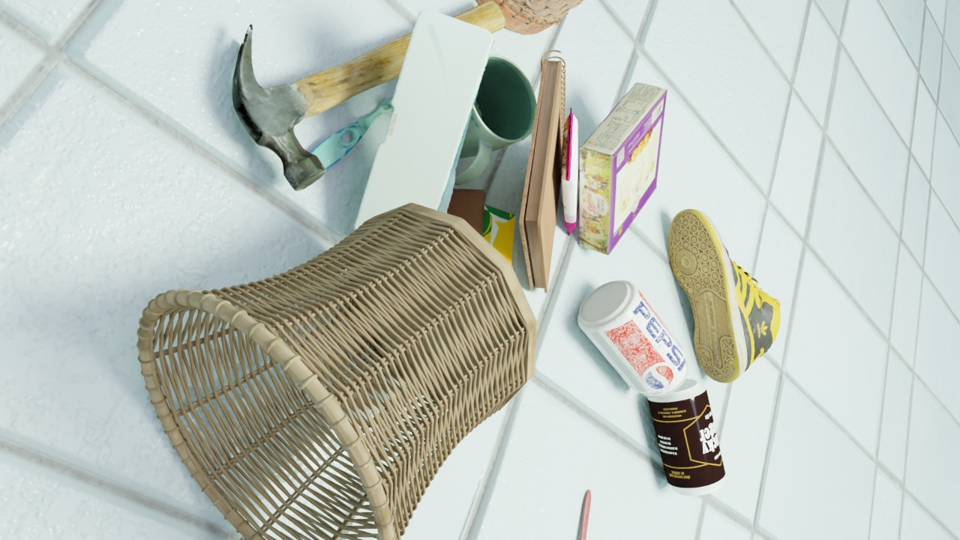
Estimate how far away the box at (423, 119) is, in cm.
58.9
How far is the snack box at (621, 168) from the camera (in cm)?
80.0
